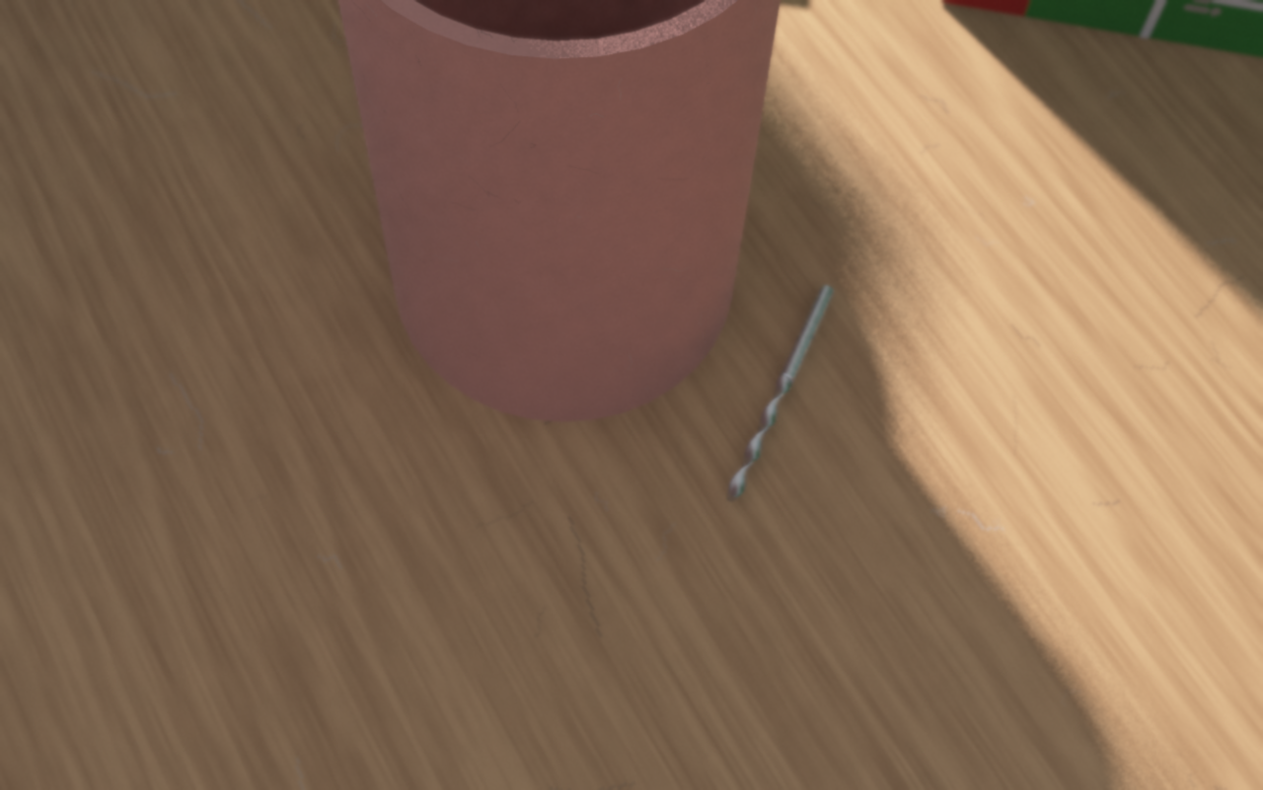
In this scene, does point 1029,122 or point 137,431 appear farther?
point 1029,122

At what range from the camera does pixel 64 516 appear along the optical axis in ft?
0.926

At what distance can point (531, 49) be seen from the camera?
204mm

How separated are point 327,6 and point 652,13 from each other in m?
0.093

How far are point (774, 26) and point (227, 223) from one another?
13.2 centimetres

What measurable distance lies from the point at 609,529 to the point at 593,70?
10.3cm

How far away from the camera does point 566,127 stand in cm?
21.7

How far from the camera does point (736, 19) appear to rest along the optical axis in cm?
21.3

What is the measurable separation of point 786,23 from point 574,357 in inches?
4.38

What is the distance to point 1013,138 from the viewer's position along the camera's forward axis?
33.0 centimetres

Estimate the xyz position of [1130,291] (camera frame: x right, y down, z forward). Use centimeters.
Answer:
(10.0, -2.1, 31.2)

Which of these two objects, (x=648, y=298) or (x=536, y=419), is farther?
(x=536, y=419)

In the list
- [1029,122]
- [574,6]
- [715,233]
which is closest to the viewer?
[715,233]

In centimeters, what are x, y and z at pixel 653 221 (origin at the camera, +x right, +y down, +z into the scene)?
(0.3, -2.7, 24.3)

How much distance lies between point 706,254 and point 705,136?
0.036 meters

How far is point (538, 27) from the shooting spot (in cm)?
29.2

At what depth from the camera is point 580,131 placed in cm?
21.8

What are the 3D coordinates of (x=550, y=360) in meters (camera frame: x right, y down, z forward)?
(-0.014, -0.006, 0.274)

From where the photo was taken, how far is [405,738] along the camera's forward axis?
265 mm

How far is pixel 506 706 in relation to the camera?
10.55 inches

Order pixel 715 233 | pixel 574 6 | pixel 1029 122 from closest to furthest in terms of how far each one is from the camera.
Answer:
1. pixel 715 233
2. pixel 574 6
3. pixel 1029 122
